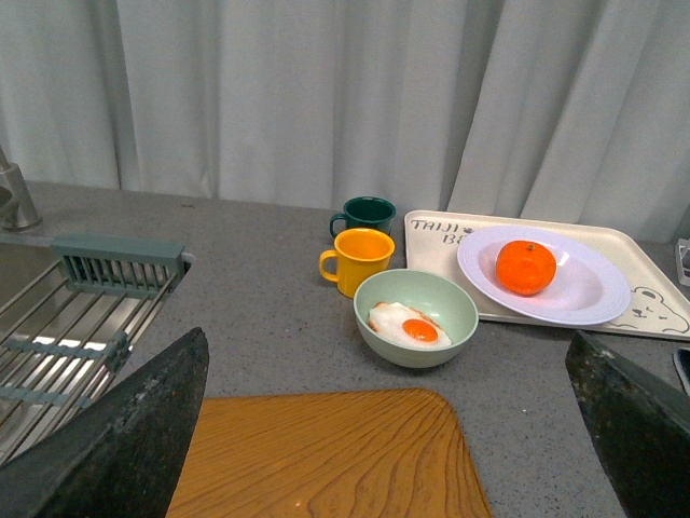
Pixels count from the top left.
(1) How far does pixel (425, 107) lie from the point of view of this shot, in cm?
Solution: 65.3 cm
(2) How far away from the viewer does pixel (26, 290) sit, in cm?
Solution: 60.0 cm
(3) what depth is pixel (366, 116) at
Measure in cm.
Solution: 68.2 cm
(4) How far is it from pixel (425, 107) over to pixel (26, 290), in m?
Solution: 0.636 m
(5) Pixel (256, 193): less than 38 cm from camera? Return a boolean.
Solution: false
